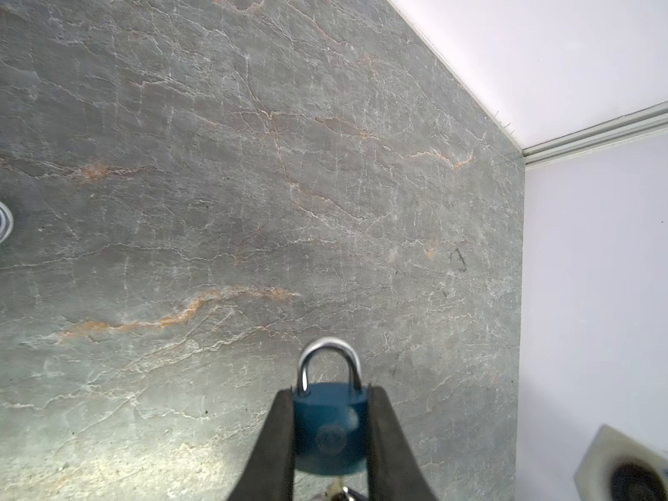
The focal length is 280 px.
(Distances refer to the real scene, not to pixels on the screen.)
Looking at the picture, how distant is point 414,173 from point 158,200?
322 mm

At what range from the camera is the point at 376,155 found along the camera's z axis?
0.361 m

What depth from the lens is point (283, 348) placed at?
26.6 centimetres

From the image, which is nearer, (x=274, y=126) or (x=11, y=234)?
(x=11, y=234)

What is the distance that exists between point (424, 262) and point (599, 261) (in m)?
0.389

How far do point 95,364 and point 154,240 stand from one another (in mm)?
86

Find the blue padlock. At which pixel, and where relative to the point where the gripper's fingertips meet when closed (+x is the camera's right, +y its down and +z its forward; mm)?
(327,429), offset (2, -5, -19)

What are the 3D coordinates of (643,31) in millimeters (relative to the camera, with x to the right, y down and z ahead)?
(449, -299, 421)

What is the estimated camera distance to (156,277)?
0.208 metres

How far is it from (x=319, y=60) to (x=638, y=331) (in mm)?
634

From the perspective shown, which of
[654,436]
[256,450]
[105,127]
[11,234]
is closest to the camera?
[256,450]

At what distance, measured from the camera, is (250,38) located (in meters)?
0.268

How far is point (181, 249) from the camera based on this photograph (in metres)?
0.219

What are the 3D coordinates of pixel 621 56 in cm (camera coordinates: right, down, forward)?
(45.4, -28.8, 45.8)

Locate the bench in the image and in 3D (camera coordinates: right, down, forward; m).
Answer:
(222, 173), at (-0.098, -0.063, 0.243)

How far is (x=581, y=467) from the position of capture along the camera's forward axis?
113mm

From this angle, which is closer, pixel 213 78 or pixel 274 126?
pixel 213 78

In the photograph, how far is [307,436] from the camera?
0.247 feet

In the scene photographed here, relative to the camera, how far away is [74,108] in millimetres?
186
